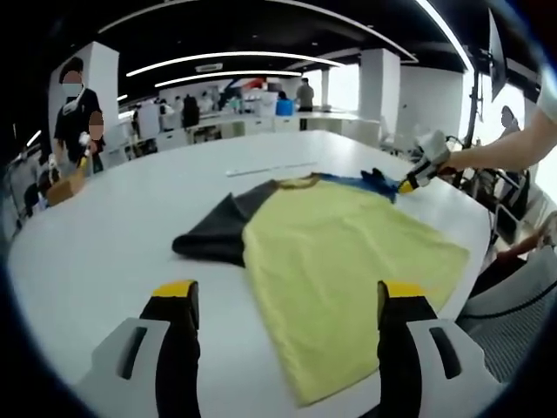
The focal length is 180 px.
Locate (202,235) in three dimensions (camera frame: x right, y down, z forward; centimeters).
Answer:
(-12.7, 4.5, 25.8)

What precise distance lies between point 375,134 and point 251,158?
3.25 metres

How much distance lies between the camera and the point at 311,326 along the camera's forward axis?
0.17m

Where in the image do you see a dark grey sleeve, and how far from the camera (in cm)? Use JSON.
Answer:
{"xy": [213, 238], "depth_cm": 26.1}

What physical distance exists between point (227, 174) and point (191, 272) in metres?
0.35

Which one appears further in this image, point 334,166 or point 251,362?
point 334,166

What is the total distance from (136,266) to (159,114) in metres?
2.35

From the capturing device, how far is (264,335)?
0.16m

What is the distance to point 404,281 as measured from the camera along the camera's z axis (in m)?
0.20

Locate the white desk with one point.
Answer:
(104, 225)

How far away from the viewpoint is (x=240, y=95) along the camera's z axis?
5.18 metres

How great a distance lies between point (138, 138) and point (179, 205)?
7.330 feet

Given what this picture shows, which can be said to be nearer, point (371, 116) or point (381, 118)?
point (381, 118)

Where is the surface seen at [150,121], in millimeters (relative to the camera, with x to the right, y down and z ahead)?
(-1677, -1038, 1636)

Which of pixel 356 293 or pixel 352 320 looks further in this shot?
pixel 356 293

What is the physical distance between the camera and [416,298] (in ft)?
0.24

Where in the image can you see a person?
(72, 109)

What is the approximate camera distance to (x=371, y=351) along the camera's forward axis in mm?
132

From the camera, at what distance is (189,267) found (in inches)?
9.11

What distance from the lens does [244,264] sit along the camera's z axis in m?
0.24
